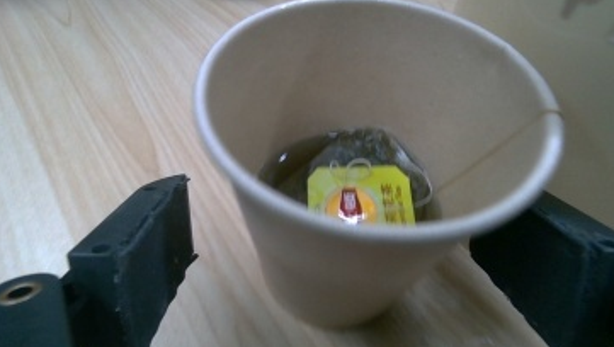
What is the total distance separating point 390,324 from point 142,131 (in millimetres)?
138

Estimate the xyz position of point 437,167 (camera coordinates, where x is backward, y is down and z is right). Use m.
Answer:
(-0.115, -0.002, 0.040)

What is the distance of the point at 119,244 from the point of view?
0.063 meters

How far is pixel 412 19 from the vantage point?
100 millimetres

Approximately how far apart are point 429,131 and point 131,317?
9.3cm

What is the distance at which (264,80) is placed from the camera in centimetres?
10.4

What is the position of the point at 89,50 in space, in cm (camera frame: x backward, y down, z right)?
(-21.4, -7.3, -12.9)

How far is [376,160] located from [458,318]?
0.064 meters

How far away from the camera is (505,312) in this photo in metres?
0.133

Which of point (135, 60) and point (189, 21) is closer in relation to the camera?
point (135, 60)

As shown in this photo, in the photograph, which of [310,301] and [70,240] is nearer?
[310,301]

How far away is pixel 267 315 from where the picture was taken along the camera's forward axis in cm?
12.7

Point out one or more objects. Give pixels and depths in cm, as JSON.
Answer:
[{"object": "yellow tag", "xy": [359, 194], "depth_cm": 11.3}, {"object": "small tan paper cup", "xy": [376, 162], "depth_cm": 11.9}]

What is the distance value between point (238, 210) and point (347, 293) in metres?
0.074

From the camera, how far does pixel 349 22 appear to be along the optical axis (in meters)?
0.103

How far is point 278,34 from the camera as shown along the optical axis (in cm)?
9.9

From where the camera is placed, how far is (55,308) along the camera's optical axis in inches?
2.16

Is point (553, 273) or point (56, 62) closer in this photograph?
point (553, 273)
